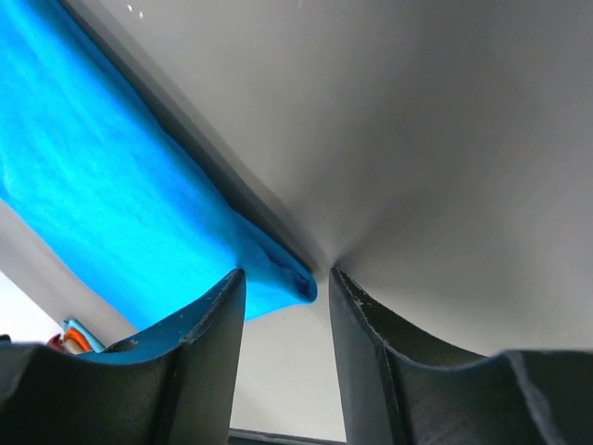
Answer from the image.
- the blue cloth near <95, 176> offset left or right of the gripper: 91 mm left
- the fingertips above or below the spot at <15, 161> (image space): below
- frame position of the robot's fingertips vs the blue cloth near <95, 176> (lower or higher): lower
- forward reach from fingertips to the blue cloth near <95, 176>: 48 mm
